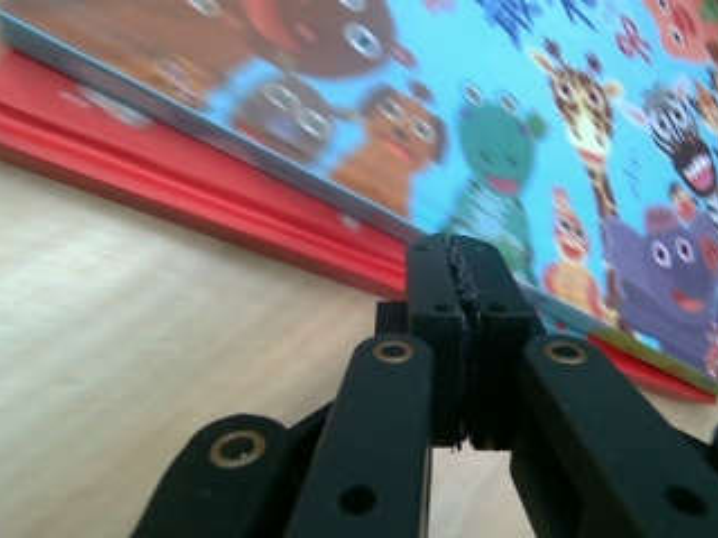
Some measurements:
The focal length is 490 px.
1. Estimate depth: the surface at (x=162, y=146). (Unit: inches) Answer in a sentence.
Looking through the camera, the surface at (x=162, y=146) is about 4.6 inches away.
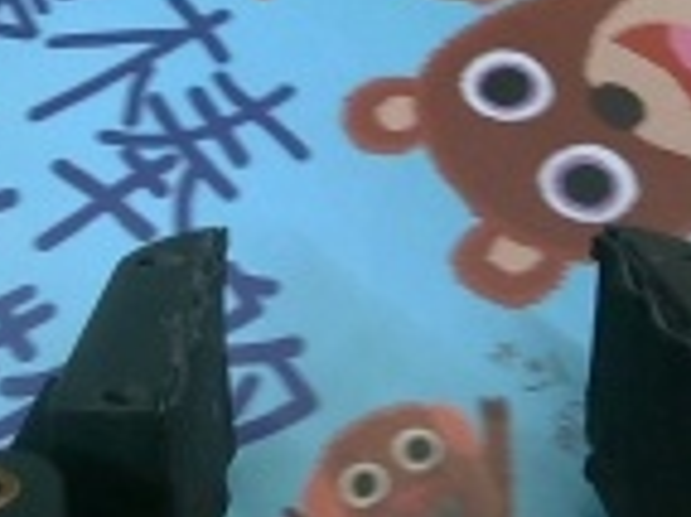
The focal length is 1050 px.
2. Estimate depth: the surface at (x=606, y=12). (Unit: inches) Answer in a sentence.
Looking through the camera, the surface at (x=606, y=12) is about 5.6 inches away.
